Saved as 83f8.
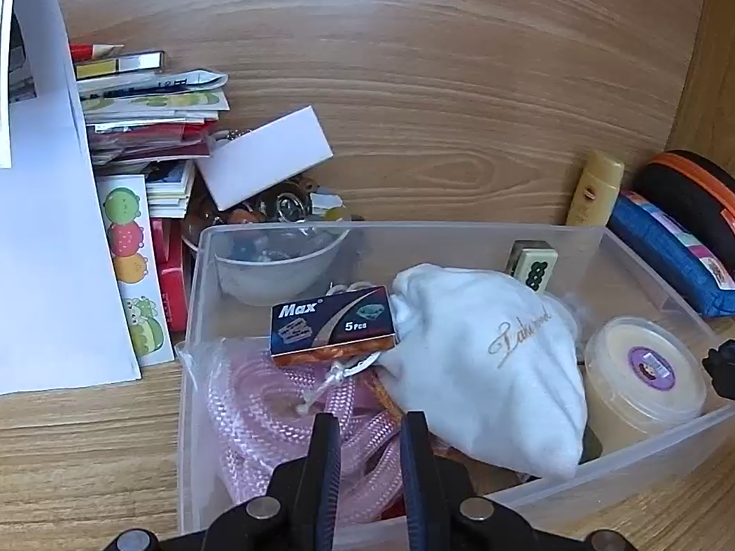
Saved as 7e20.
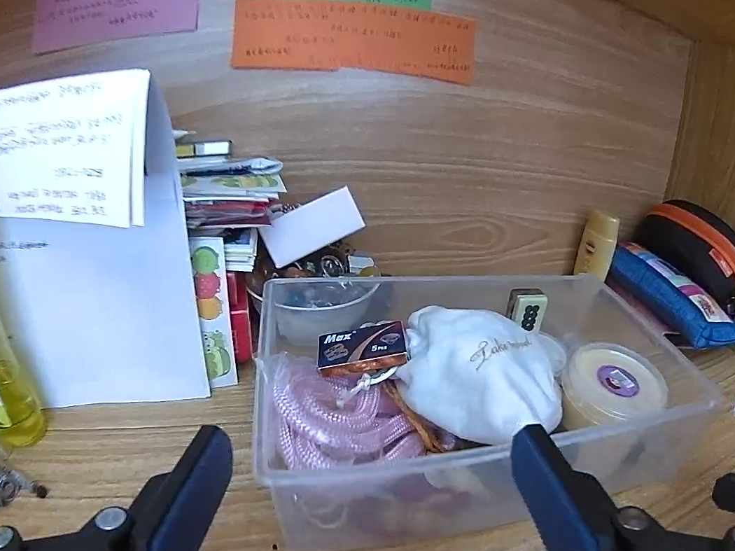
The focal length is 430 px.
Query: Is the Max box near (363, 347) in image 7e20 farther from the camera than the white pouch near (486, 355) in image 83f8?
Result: yep
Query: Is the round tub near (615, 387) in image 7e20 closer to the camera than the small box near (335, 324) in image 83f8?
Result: nope
